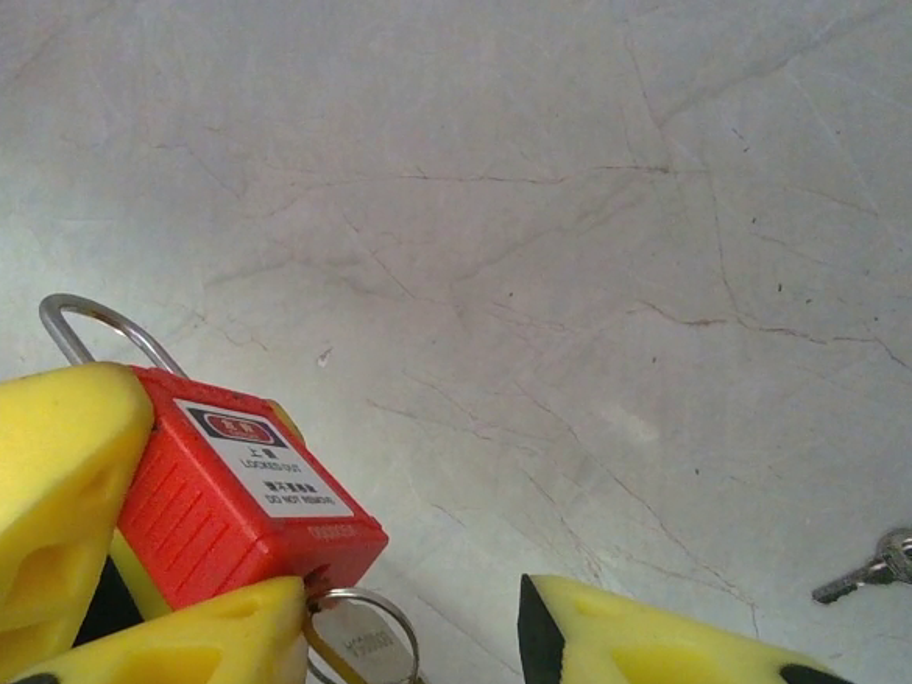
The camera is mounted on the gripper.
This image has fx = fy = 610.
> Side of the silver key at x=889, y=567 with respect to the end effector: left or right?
right
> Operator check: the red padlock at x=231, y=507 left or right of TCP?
left
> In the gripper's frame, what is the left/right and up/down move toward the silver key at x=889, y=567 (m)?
right: 0.134, down: 0.051
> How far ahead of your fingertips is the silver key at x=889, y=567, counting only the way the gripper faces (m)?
0.062
